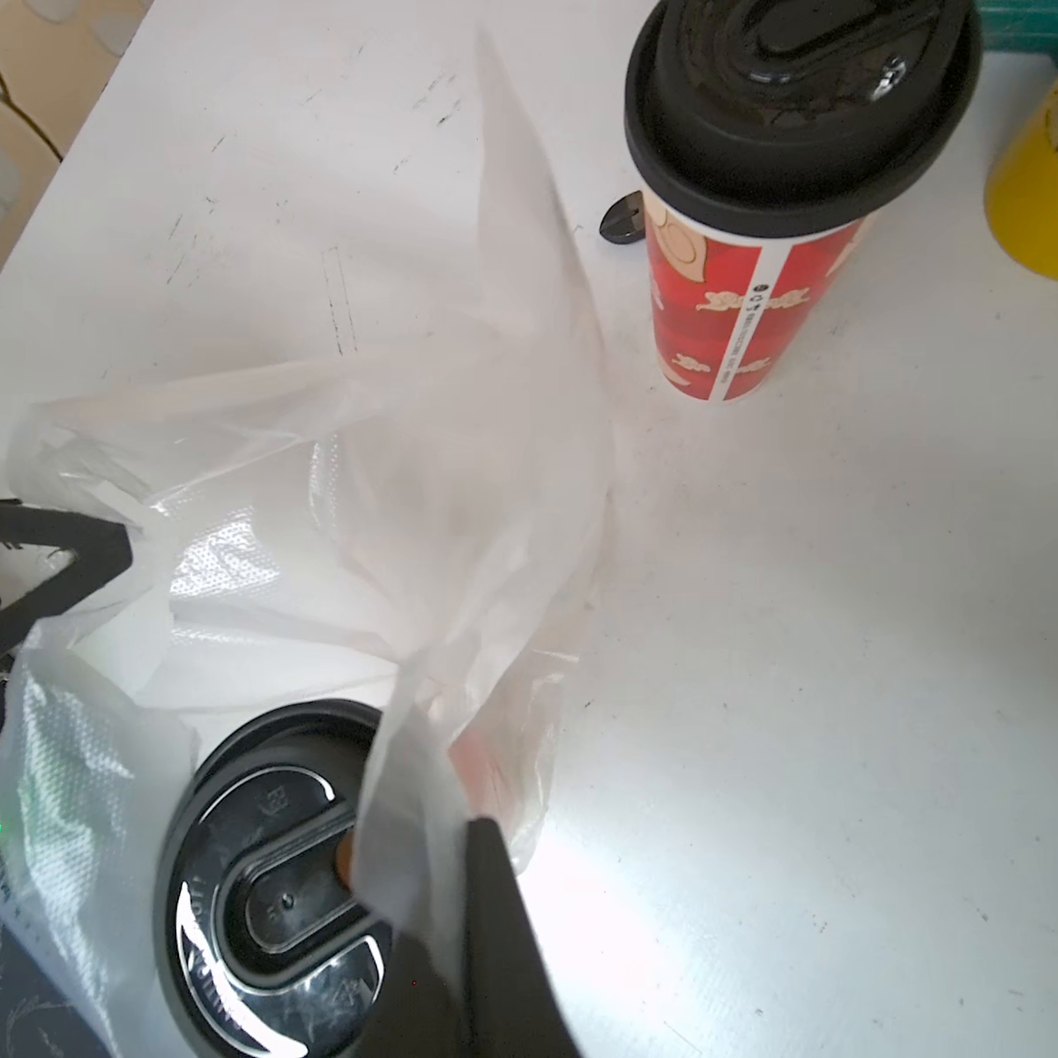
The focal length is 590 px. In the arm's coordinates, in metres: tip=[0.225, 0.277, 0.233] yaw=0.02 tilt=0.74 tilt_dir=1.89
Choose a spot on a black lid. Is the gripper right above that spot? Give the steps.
Black lid: pixel (790, 104)
Where the gripper would land: (577, 732)
Gap right in the picture ≈ 0.074 m
Gap up in the picture ≈ 0.159 m
Picture right, in the arm's axes = (cos(yaw), sin(yaw)) = (cos(0.02), sin(0.02)) = (1.000, 0.020)
Picture up, in the arm's axes = (-sin(yaw), cos(yaw)) = (-0.020, 1.000)
Move = gap right · picture right + gap up · picture up = 0.074 · (1.000, 0.020) + 0.159 · (-0.020, 1.000) = (0.071, 0.160) m
New position = tip + move = (0.225, 0.277) + (0.071, 0.160) = (0.296, 0.437) m
Distance to move = √(0.071² + 0.160²) = 0.175 m
Lined up (within 0.02 m)? 0.175 ≥ 0.02, so no
